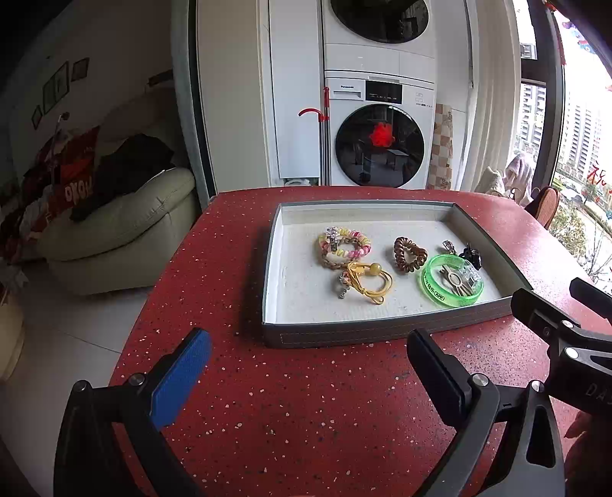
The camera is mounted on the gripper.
[request] Less than 500 millimetres from the camera: is that where the spot at 137,290 is? Reply YES or NO.
[reply] NO
[request] The spot at 377,171 is how far from the camera in mm? Digits only.
[reply] 1198
[request] Depth of the spot at 307,454 from the viewer in mm? Digits only.
[reply] 122
